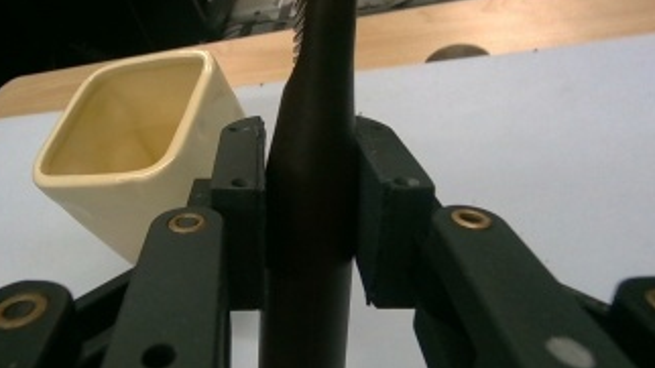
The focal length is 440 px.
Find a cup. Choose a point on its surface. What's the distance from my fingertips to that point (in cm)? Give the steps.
Where the fingertips would meet: pixel (306, 190), depth ≈ 11.2 cm
Cup: pixel (127, 151), depth ≈ 26.2 cm
Forward = object depth − fingertip depth = 26.2 − 11.2 = 15.0 cm
Right of the fingertips ≈ -9.5 cm
Down from the fingertips ≈ -1.4 cm
Total distance = √(forward² + right² + down²) = √(15.0² + (-9.5)² + (-1.4)²) = 17.8 cm
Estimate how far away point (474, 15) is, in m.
0.371
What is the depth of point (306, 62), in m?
0.091
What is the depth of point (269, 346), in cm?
10.1
